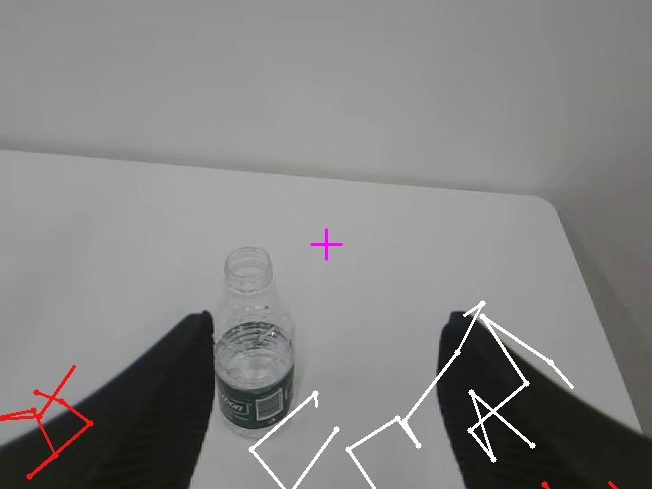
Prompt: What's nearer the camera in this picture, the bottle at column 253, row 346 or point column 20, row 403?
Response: the bottle at column 253, row 346

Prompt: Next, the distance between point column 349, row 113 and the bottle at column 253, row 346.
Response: ~365 mm

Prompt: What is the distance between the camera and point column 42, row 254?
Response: ~537 mm

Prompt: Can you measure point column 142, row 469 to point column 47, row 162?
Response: ~695 mm

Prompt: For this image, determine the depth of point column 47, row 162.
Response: ~668 mm

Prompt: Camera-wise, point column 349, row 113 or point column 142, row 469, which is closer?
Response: point column 142, row 469

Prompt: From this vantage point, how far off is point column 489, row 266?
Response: ~553 mm

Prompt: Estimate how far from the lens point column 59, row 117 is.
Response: ~666 mm

